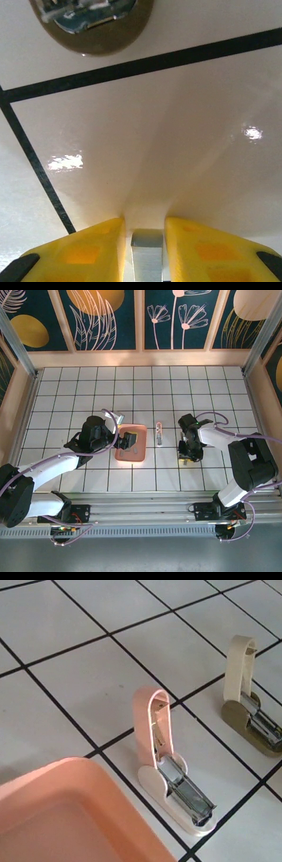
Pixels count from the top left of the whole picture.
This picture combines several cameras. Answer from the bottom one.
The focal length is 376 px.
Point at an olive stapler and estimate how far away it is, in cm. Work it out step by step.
Position in the image: (255, 711)
Opposite edges: (228, 651), (263, 753)
Span in pixels = sqrt((263 - 228)^2 + (753 - 651)^2) = 108 px
Actual span: about 9.6 cm
Depth = focal length * actual span / span in pixels = 376 * 9.6 / 108 = 33.4 cm
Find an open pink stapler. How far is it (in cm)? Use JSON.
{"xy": [179, 782], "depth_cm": 26.7}
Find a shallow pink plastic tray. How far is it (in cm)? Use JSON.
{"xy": [61, 773], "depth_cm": 23.1}
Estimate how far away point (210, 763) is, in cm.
31.1
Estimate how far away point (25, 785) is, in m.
0.218
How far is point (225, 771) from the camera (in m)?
0.309
